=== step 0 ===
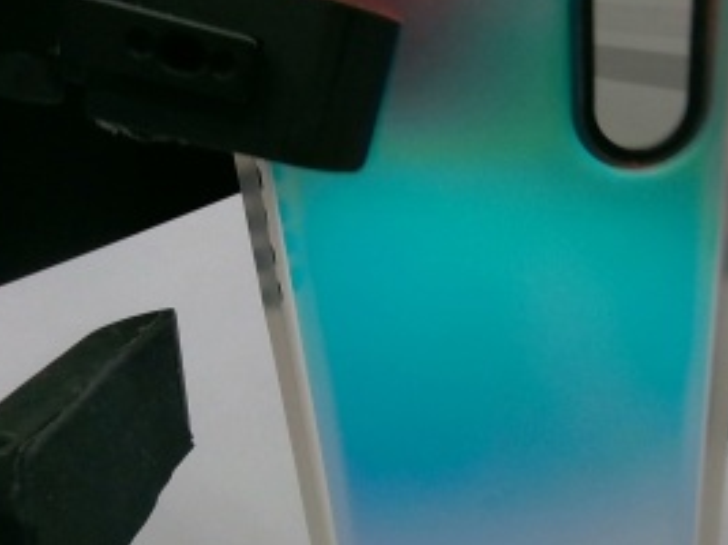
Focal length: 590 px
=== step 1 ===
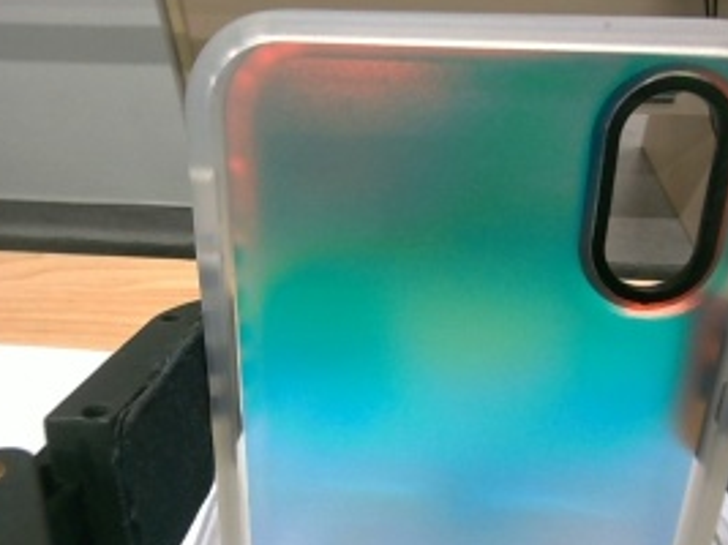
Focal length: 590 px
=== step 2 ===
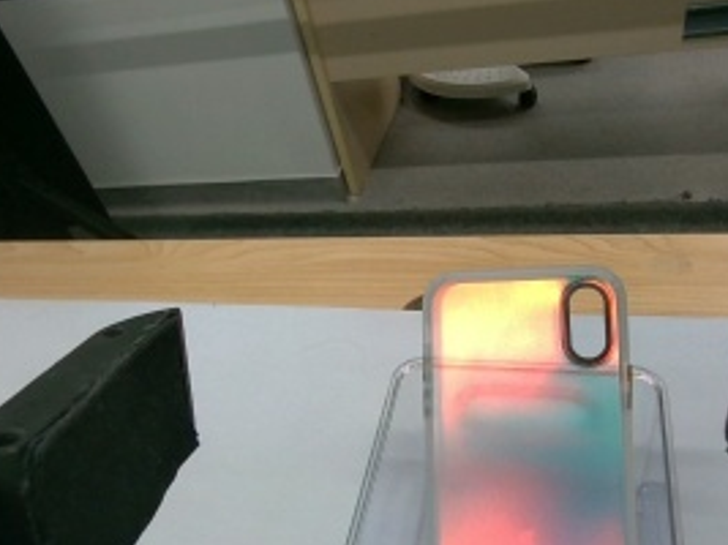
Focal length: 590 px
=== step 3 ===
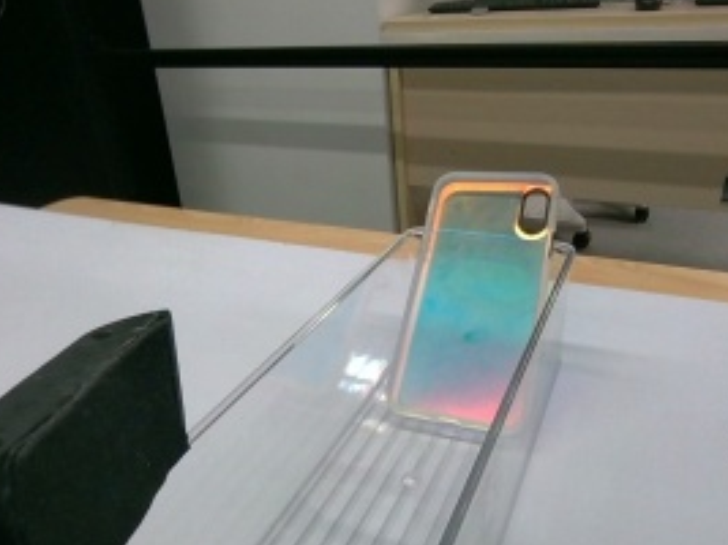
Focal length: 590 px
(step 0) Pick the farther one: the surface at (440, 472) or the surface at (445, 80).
surface at (440, 472)
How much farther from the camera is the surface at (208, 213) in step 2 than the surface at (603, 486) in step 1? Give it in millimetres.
1646
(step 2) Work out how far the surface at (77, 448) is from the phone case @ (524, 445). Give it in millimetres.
168
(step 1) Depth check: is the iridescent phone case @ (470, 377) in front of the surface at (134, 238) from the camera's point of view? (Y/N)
Y
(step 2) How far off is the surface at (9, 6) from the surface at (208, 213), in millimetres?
664
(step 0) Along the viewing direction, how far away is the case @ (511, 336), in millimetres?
104
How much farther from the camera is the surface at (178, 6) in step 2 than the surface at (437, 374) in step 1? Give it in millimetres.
1303
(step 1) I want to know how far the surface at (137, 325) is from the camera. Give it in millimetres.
308
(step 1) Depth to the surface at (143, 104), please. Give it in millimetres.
1316
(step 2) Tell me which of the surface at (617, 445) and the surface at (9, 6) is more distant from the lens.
surface at (9, 6)
